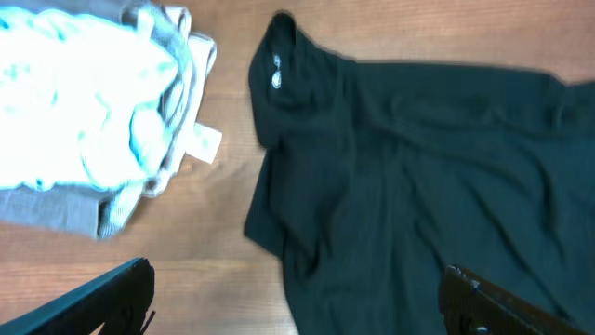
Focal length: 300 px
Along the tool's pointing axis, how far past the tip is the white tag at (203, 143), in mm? 287 millimetres
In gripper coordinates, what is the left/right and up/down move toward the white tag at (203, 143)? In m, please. left: 0.121 metres, down: 0.069 metres
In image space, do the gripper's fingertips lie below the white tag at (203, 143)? yes
